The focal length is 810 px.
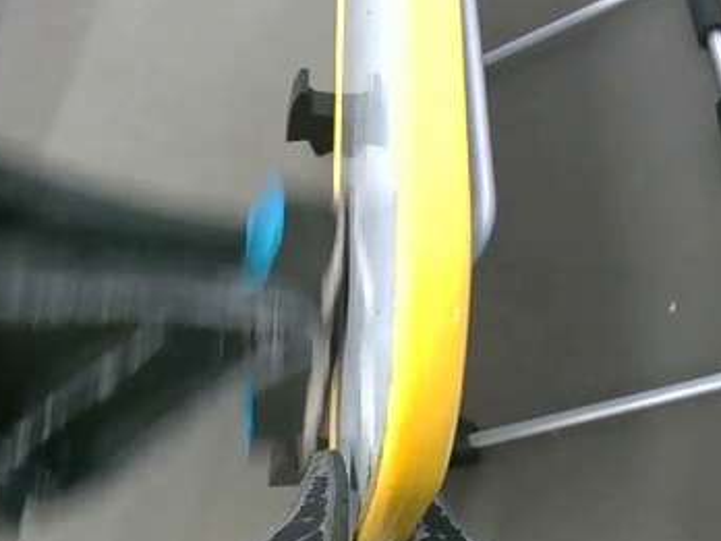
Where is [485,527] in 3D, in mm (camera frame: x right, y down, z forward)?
(39, 80, 245)

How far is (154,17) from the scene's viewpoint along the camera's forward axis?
501 mm

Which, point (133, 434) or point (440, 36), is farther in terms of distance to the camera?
point (133, 434)

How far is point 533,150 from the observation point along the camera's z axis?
29.6cm

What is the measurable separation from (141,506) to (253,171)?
0.519 feet

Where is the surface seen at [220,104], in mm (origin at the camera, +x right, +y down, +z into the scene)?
(-70, -82, 423)

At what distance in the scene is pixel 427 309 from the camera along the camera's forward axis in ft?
0.284

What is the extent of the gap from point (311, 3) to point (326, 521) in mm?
345

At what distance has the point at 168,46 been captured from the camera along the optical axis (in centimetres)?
47.6

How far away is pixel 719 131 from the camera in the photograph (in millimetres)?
255

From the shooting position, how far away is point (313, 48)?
1.299ft

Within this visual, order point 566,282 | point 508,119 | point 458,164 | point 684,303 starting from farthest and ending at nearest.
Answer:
point 508,119, point 566,282, point 684,303, point 458,164

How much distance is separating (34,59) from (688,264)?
0.482m

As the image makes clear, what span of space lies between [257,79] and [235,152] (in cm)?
4.0

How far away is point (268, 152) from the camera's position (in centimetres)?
38.4

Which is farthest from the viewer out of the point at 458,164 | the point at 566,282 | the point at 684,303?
the point at 566,282

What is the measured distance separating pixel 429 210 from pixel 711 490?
0.543 feet

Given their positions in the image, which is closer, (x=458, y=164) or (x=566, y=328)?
(x=458, y=164)

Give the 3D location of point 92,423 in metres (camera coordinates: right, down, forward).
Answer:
(-0.065, 0.037, 0.197)

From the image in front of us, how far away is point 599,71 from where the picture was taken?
11.53 inches

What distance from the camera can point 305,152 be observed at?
369 millimetres

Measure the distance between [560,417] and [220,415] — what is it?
0.149 meters

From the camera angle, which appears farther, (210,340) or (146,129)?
(146,129)
